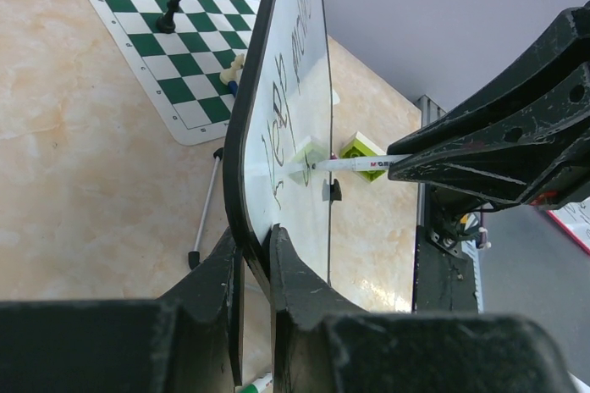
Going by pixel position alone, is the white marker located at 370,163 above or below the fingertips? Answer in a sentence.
In the image, the white marker located at 370,163 is above the fingertips.

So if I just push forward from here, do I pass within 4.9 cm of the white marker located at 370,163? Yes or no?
no

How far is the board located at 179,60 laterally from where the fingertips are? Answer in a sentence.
The TCP must translate sideways to align with the board located at 179,60, by 9.9 cm left.

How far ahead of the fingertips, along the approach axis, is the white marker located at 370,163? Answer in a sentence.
The along-axis distance from the fingertips to the white marker located at 370,163 works out to 9.8 cm.

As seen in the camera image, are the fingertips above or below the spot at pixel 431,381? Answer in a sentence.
In the camera image, the fingertips are above the spot at pixel 431,381.

